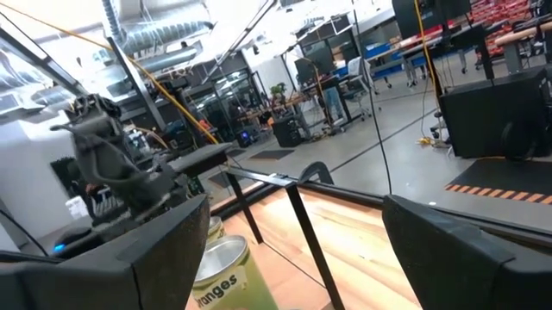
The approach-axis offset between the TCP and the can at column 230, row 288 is 9.2 cm.
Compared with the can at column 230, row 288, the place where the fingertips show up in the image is higher.
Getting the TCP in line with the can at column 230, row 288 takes 4.9 cm left and 13.8 cm down.
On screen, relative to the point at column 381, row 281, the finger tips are higher.
